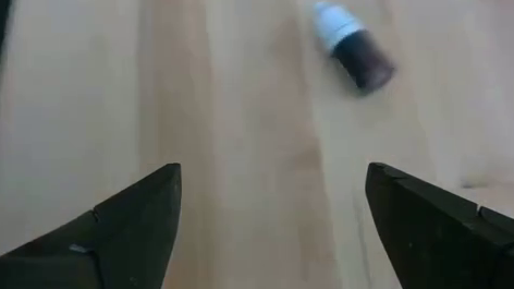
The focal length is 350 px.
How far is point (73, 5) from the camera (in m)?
0.173
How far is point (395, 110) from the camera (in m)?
0.157
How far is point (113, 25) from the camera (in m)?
0.170
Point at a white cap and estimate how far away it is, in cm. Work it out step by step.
Position in the image: (337, 24)
Edge pixels: (316, 32), (347, 11)
Size in the image = sqrt((347 - 316)^2 + (32 - 11)^2) = 37 px
Actual size ≈ 1.6 cm
Depth = focal length * actual size / size in the image = 350 * 1.6 / 37 = 15.1 cm
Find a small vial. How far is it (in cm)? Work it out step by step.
Position in the image: (350, 46)
Edge pixels: (334, 57), (366, 30)
Size in the image = sqrt((366 - 334)^2 + (57 - 30)^2) = 42 px
Actual size ≈ 1.9 cm
Depth = focal length * actual size / size in the image = 350 * 1.9 / 42 = 15.8 cm
